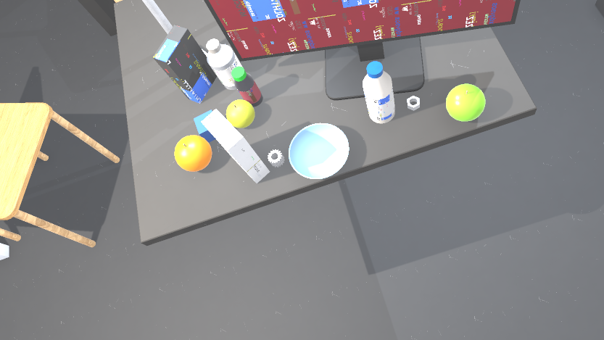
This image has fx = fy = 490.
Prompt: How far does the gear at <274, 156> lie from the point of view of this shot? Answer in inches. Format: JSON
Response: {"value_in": 42.2}

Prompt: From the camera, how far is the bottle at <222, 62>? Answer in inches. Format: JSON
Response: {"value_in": 42.9}

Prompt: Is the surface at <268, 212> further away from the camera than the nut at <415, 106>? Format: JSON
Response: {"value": true}

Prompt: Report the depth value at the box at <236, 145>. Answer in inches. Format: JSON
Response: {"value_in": 36.1}

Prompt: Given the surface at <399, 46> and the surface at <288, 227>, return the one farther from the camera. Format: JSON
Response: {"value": "surface at <288, 227>"}

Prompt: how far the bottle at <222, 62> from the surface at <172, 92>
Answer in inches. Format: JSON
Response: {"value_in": 7.9}

